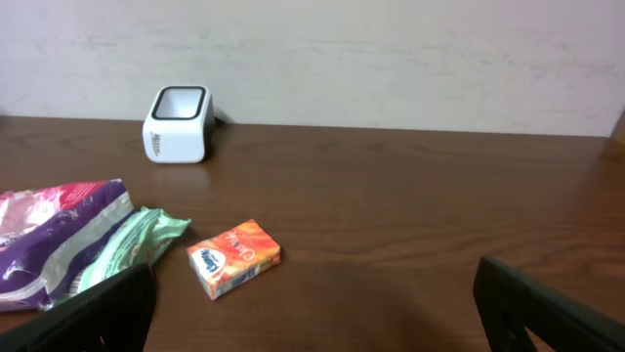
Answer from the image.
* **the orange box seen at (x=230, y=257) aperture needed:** 7.3 centimeters
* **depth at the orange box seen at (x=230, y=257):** 28.5 centimeters
